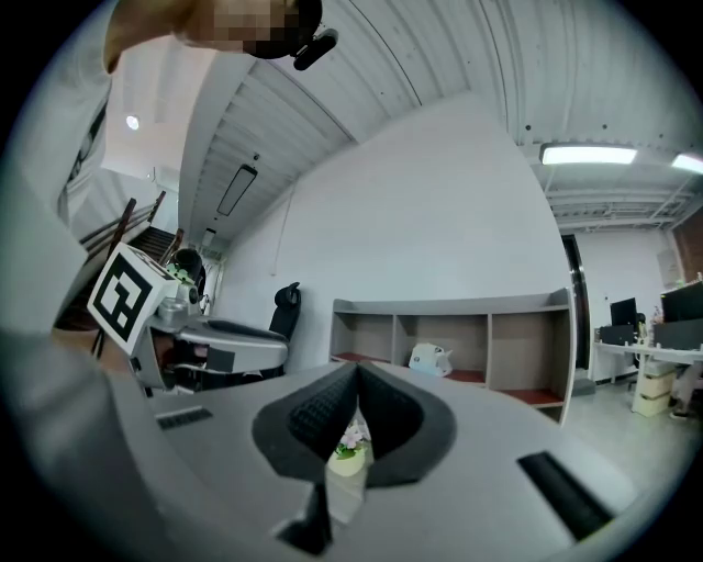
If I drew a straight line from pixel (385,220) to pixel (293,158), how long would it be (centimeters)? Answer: Roughly 156.5 centimeters
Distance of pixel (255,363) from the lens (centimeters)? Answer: Roughly 13.1 centimeters
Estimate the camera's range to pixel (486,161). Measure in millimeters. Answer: Roughly 578 millimeters
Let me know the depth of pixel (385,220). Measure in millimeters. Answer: Roughly 875 millimeters
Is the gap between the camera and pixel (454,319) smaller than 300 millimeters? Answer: No
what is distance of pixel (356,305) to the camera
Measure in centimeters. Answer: Roughly 84.4 centimeters
